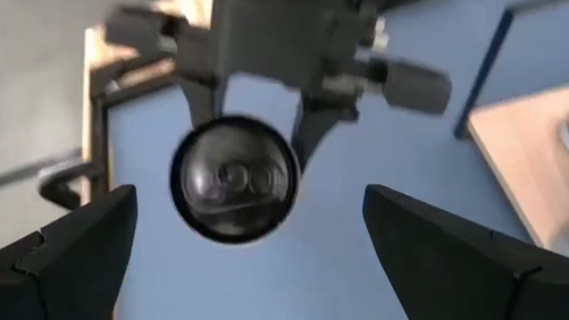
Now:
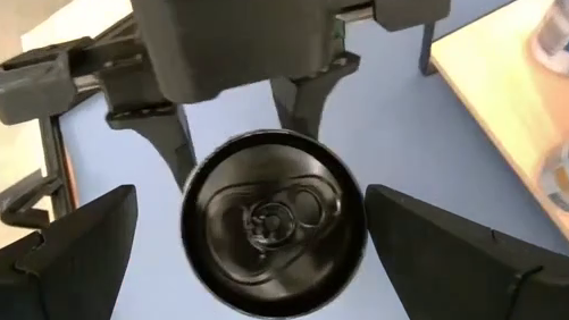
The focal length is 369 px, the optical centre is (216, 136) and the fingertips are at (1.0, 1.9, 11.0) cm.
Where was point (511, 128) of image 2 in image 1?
[533, 199]
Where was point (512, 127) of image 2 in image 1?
[535, 198]
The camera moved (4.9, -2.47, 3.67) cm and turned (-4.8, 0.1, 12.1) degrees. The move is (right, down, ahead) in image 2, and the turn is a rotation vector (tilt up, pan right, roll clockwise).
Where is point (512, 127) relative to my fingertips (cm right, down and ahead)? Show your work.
In image 1: (535, 198)
Lens distortion: small
Corrected for the turn = (535, 198) rotated by (4.8, -0.1, -12.1) degrees = (536, 99)
Disparity in y = 99 - 127 = -28 px
Pixels from centre = 99 - 136 = -37 px
Depth = (focal length * move down - pixels from centre * move ahead) / disparity = (369 * (-2.47) - (-37) * 3.67) / (-28) = (-911.43 - (-135.79)) / (-28) = -775.64 / (-28) = 27.7 cm
Right of the camera ~ 22.6 cm
Down from the camera ~ -0.7 cm
Offset = (right, down, depth) - fingertips = (22.6, -0.7, 27.7) - (1.0, 1.9, 11.0) = (21.6, -2.6, 16.7) cm
Between the fingers? no
